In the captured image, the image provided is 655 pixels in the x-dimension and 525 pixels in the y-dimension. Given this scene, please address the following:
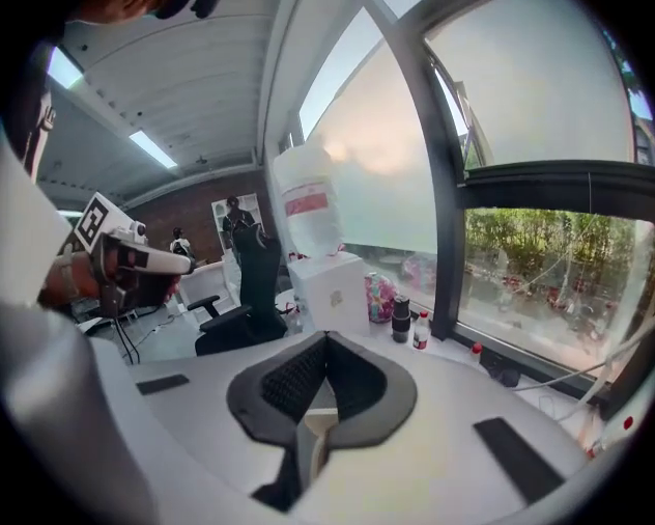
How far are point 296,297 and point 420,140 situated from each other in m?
0.97

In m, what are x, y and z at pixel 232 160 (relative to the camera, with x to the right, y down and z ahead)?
(-2.086, -2.219, 2.755)

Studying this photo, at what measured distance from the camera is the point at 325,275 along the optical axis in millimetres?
607

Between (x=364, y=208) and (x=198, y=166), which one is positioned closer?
(x=364, y=208)

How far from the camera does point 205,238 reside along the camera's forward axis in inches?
118.52

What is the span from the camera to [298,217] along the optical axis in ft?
1.95

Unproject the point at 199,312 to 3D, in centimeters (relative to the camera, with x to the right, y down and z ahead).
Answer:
(-112.2, 44.8, 112.9)

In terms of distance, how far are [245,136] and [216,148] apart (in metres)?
0.64

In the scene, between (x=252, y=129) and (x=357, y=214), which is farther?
(x=252, y=129)

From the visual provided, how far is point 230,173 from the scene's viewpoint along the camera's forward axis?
290.9 centimetres

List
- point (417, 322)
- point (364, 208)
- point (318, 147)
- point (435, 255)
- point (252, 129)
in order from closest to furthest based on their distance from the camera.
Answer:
point (318, 147) → point (417, 322) → point (435, 255) → point (364, 208) → point (252, 129)

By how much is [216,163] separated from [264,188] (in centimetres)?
123.4

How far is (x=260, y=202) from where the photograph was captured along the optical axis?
334.5 centimetres

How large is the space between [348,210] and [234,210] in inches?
63.42

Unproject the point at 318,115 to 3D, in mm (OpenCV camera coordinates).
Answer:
(-96, -1507, 1250)

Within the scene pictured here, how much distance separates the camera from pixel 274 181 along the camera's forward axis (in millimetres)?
2689

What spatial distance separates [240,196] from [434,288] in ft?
12.62

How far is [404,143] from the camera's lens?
0.64 metres

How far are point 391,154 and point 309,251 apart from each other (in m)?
0.72

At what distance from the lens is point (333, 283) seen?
2.056 ft

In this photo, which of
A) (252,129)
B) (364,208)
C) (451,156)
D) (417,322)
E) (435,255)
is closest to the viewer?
(451,156)

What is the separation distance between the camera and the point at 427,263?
35.35 inches
